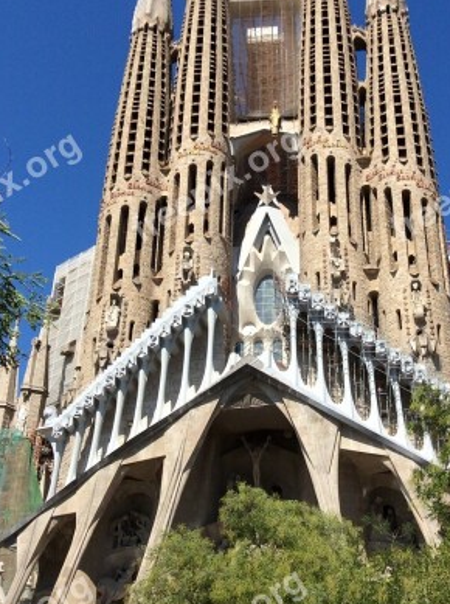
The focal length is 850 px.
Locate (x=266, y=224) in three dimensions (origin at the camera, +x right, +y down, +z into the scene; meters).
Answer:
(1.83, -3.45, 37.84)

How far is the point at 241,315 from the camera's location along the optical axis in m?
35.3

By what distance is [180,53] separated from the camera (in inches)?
1644

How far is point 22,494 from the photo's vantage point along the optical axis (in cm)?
4290

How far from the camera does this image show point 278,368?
98.1 ft

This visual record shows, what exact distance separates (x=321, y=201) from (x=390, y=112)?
219 inches

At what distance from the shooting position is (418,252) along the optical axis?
33962 millimetres

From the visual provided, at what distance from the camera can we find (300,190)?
3748 cm

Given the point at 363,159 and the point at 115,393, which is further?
the point at 363,159

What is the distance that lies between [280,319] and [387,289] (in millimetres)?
4432

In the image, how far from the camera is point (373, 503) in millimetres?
29270

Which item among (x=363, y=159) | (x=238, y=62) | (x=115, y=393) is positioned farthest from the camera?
(x=238, y=62)

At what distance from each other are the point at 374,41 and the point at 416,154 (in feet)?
25.0

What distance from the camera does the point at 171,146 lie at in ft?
131

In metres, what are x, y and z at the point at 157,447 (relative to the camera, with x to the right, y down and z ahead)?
(-2.25, 4.88, 29.24)

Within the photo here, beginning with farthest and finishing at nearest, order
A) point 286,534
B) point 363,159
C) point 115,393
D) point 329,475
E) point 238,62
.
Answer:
point 238,62 → point 363,159 → point 115,393 → point 329,475 → point 286,534

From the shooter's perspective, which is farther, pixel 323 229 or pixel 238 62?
pixel 238 62

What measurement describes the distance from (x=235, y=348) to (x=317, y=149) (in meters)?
9.71

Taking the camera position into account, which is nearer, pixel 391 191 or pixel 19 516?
pixel 391 191

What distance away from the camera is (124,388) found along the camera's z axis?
31792 mm

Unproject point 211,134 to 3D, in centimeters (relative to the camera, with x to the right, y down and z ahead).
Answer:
(-60, -760, 3840)

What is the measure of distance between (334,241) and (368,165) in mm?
5291

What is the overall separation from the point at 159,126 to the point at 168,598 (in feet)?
89.5
